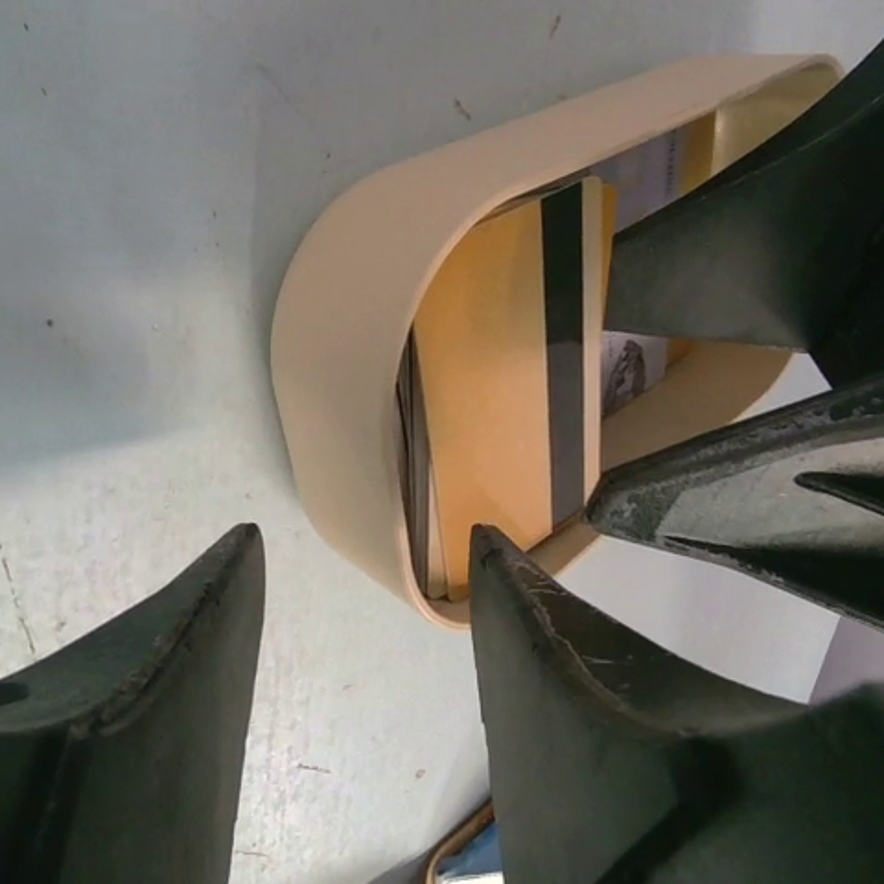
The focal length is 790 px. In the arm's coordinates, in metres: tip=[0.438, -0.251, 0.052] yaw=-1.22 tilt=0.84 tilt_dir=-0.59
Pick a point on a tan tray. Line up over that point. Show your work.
Tan tray: pixel (393, 225)
Going straight down, the gripper lands at: (246, 471)
Gap right in the picture ≈ 0.017 m
Gap up in the picture ≈ 0.055 m
Picture right, in the arm's axes = (cos(yaw), sin(yaw)) = (cos(-1.22), sin(-1.22)) = (0.344, -0.939)
Picture up, in the arm's axes = (-sin(yaw), cos(yaw)) = (0.939, 0.344)
Move = gap right × picture right + gap up × picture up = 0.017 × (0.344, -0.939) + 0.055 × (0.939, 0.344) = (0.057, 0.003) m
Goal = tip + move = (0.438, -0.251) + (0.057, 0.003) = (0.495, -0.248) m
Distance to move = √(0.057² + 0.003²) = 0.057 m
Lined up already (within 0.02 m)? 0.057 ≥ 0.02, so no
